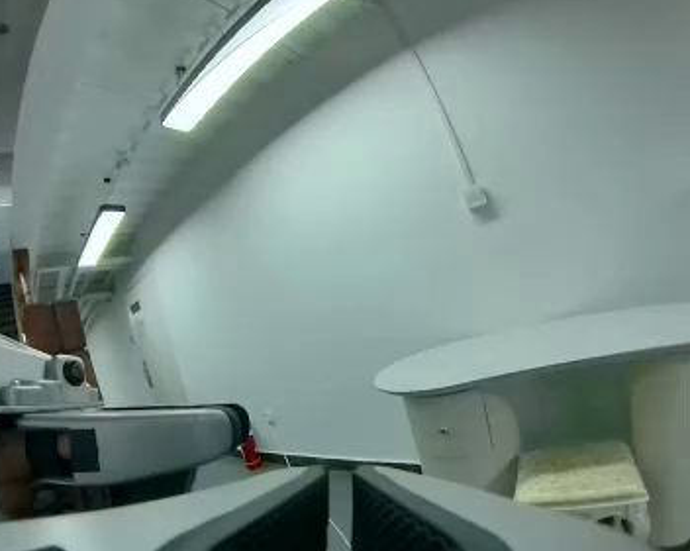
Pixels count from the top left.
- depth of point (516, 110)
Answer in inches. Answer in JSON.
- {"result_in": 43.3}
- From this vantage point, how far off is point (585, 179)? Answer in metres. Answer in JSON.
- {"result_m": 0.978}
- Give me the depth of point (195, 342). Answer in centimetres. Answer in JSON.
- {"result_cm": 226.6}
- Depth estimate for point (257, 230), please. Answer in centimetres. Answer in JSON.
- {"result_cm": 189.9}
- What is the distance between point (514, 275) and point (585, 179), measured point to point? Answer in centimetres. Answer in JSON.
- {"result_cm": 47.7}
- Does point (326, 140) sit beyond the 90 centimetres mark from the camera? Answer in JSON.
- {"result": true}
